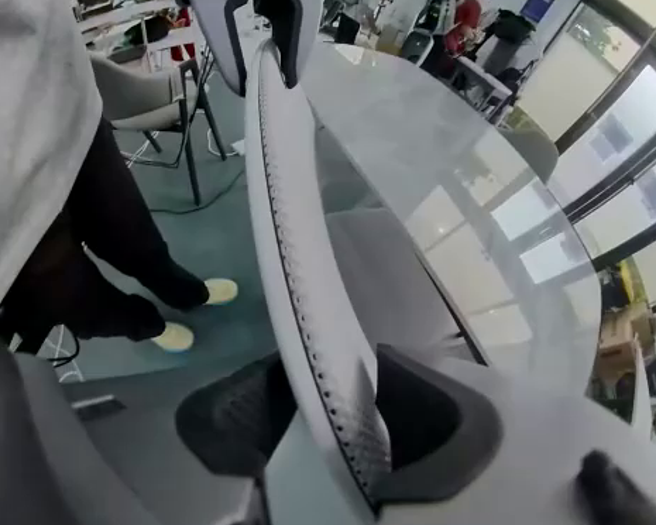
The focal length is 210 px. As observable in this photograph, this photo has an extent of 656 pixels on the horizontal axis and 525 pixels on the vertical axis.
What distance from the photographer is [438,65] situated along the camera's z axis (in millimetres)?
1484

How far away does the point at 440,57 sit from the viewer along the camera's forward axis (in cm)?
143.4

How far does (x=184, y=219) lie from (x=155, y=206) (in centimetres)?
19.3

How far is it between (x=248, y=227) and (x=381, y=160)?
2.745 feet

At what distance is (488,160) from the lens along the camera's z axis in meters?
0.41

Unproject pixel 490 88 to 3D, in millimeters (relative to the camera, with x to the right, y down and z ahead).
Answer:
(1572, -1668, 1341)

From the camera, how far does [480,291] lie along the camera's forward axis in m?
0.24

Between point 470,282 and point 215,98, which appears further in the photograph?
point 215,98

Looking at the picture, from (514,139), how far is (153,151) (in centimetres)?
212.6

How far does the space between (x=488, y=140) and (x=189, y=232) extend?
4.046ft

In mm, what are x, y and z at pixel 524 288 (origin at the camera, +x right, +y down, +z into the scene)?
(311, 49, 265)

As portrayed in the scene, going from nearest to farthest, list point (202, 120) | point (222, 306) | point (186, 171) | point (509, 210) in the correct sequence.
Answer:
point (509, 210) < point (222, 306) < point (186, 171) < point (202, 120)

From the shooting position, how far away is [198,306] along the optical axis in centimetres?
81.4

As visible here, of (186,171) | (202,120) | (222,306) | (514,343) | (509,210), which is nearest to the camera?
(514,343)

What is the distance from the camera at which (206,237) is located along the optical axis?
0.92 meters

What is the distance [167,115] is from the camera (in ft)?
1.95

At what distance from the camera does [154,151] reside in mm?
1008

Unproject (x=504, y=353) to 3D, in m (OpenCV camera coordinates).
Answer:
(0.220, 0.121, 0.212)

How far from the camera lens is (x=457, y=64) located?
4.786 feet

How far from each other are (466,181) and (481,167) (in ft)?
0.38

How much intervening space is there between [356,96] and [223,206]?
0.86 metres

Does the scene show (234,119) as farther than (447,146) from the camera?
Yes

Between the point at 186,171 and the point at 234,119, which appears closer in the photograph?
the point at 186,171
